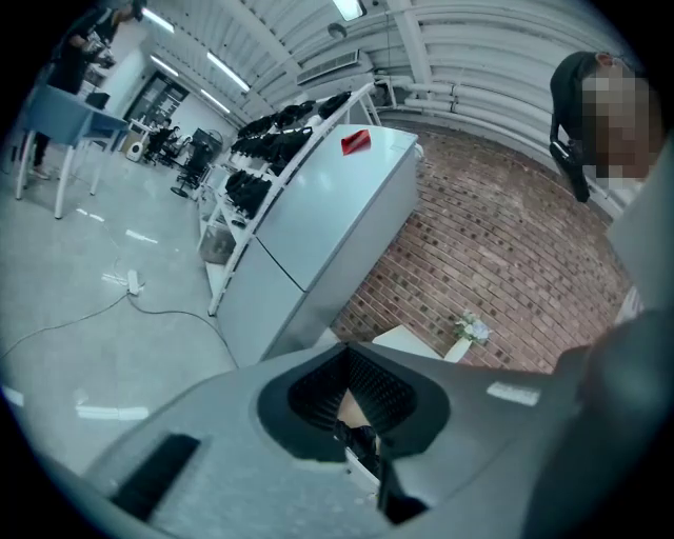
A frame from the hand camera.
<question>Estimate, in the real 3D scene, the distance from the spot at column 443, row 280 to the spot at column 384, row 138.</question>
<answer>0.873 metres.</answer>
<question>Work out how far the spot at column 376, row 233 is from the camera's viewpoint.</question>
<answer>0.816 metres.</answer>
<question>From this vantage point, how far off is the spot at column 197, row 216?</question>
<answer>1.904 metres.</answer>
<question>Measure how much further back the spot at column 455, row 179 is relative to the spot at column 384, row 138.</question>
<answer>0.388 metres.</answer>
